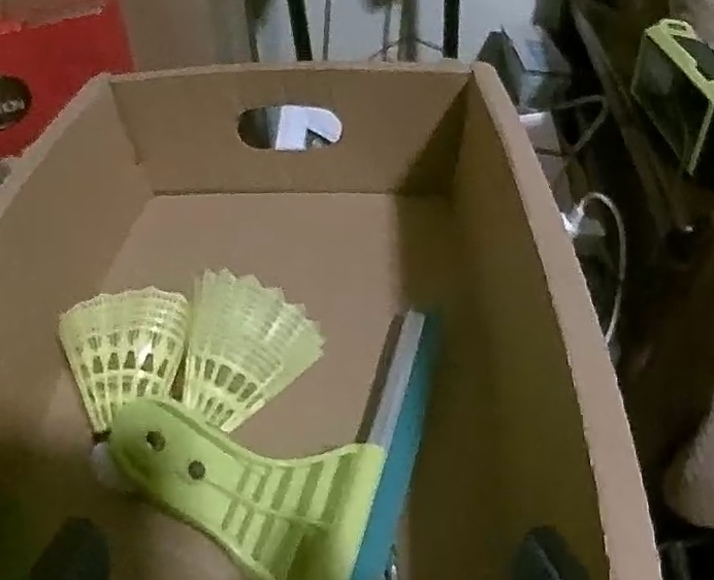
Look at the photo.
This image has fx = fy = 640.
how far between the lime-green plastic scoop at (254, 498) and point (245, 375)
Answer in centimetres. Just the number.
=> 4.9
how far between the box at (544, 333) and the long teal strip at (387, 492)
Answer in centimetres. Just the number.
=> 8.5
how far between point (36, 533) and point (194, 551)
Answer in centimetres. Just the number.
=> 7.1
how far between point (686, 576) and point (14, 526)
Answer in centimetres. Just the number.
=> 75.0
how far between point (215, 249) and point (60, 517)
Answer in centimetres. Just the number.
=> 18.1
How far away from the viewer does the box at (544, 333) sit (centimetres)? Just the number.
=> 20.9
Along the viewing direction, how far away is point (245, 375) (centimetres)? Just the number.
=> 24.7
